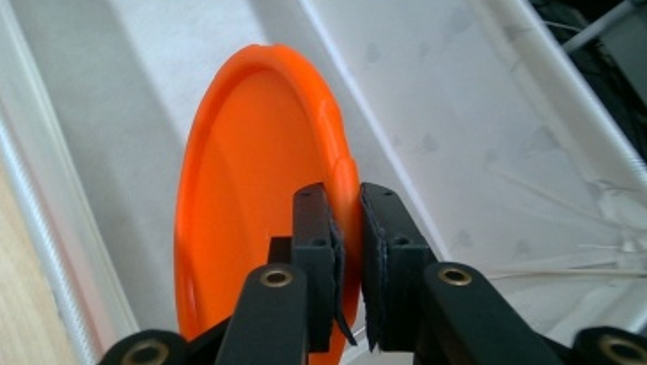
Question: How far is point 484,62 located from point 429,174?
(1) 11.6 cm
(2) 8.3 cm
Answer: 1

Question: How far is point 497,25 located from point 112,73?
(1) 18.4 cm
(2) 30.5 cm
Answer: 2

Question: How far is point 187,9 located from point 447,179?
(1) 14.1 cm
(2) 29.4 cm
(3) 6.7 cm
(4) 61.4 cm
Answer: 2

Question: How far is point 332,130 from where the picture was taken?
(1) 6.3 cm
(2) 2.0 cm
(3) 3.6 cm
(4) 11.1 cm
Answer: 4

Question: Distance of point 484,62 from the lens?
(1) 27.7 cm
(2) 15.8 cm
Answer: 1

Question: What's the depth to point 112,73?
(1) 12.1 cm
(2) 32.7 cm
(3) 19.9 cm
(4) 53.8 cm
Answer: 2

Question: What is the distance between the camera and point 447,179?
(1) 19.1 cm
(2) 34.6 cm
(3) 62.6 cm
Answer: 2

